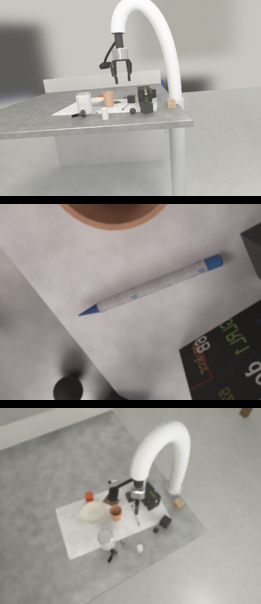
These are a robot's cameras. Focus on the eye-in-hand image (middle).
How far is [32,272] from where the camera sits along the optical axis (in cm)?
23.5

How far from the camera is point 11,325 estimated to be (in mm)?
261

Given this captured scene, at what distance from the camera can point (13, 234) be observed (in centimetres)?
22.1

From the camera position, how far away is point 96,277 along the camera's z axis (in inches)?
9.36

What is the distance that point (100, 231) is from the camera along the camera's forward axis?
219mm

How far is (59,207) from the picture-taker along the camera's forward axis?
0.692 ft

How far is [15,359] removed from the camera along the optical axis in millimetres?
279

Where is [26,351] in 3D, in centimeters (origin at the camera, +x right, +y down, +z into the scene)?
(-10.6, 5.0, 27.4)

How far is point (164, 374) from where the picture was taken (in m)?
0.288

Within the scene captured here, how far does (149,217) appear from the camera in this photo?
0.423 ft
